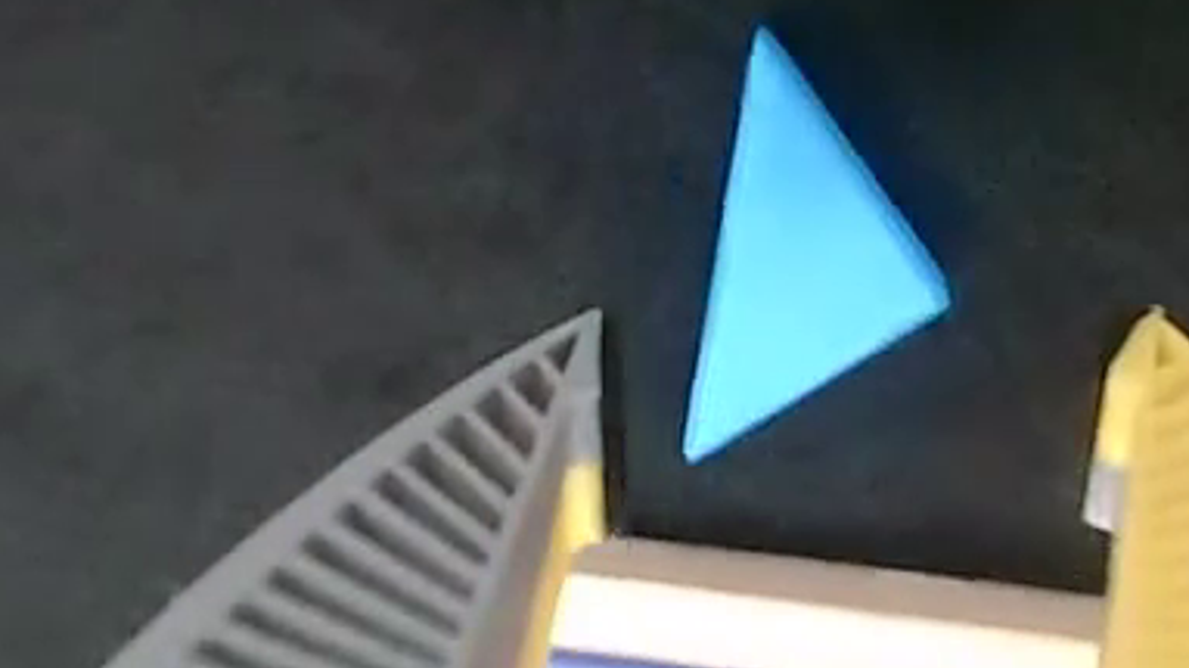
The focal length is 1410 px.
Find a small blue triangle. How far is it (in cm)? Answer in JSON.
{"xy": [827, 278], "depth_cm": 14.4}
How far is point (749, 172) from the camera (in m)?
0.141
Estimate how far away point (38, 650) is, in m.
0.178
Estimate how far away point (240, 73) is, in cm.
15.1
